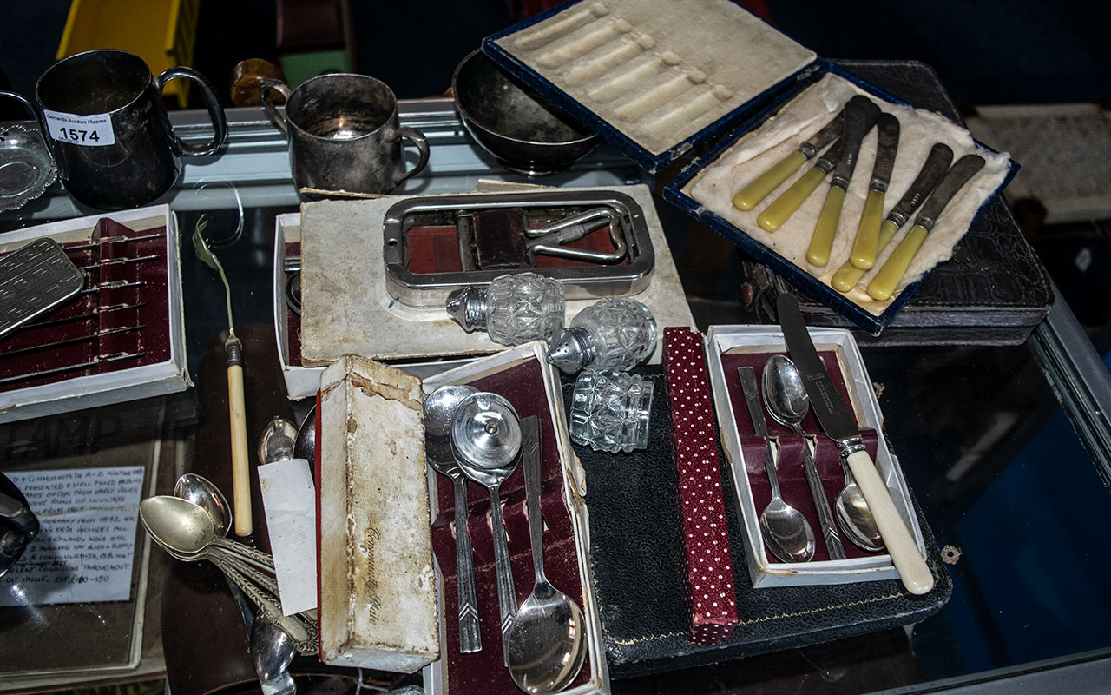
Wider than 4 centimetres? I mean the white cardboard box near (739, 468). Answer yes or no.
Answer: yes
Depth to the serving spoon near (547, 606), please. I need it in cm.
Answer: about 57.1 centimetres
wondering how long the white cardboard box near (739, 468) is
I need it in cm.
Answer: about 14.8 centimetres
